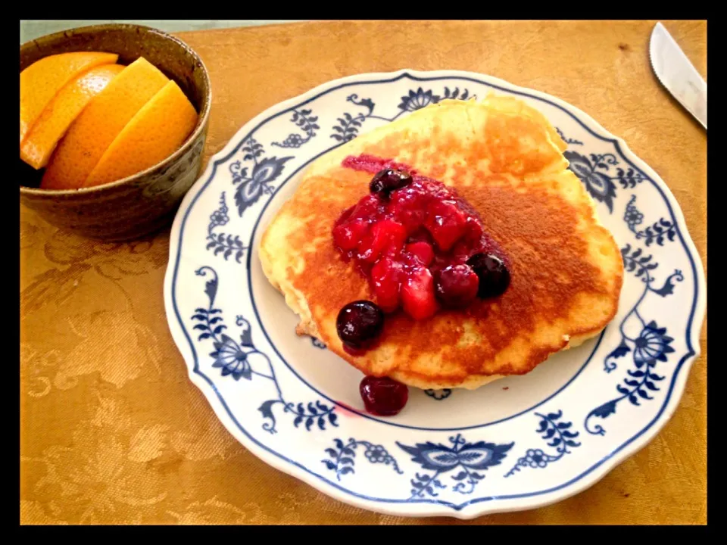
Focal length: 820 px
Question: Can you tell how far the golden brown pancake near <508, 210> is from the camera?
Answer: 378mm

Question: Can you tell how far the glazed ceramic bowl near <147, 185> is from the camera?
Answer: 361mm

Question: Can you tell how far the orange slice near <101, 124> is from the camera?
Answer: 363mm

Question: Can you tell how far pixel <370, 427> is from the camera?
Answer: 340mm

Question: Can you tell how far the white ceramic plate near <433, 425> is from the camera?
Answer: 344mm

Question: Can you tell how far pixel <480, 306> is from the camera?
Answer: 358mm

